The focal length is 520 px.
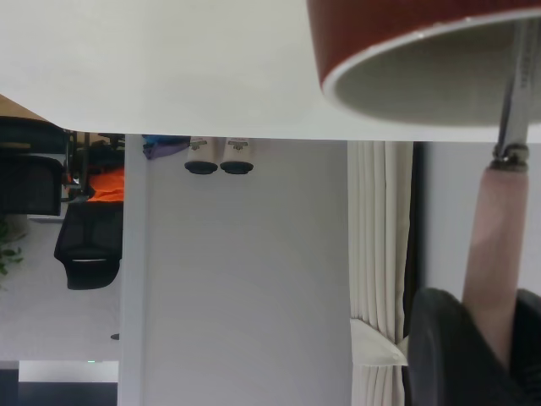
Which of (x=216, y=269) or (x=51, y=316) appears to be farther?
(x=51, y=316)

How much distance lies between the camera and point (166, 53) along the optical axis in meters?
0.386

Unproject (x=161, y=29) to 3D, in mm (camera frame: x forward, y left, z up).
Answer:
(343, 75, 118)

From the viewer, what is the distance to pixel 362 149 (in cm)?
144.7

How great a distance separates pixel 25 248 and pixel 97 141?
1.328m

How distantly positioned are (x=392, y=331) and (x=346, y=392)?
42.5cm

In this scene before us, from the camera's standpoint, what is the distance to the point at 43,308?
4284 mm

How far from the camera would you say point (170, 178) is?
5.416 feet

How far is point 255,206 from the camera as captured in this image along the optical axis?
1669 millimetres

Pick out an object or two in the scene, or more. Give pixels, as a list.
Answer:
- pink spoon (499,245)

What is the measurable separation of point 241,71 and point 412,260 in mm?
1026

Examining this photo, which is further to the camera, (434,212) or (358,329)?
(358,329)

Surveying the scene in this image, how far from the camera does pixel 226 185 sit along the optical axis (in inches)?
65.51

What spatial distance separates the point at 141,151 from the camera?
1648 millimetres

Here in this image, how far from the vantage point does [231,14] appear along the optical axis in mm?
320

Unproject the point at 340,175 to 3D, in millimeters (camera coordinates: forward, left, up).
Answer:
(1688, -209, 110)

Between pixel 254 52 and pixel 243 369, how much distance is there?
141.5 cm

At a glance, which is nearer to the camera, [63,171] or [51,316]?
[63,171]
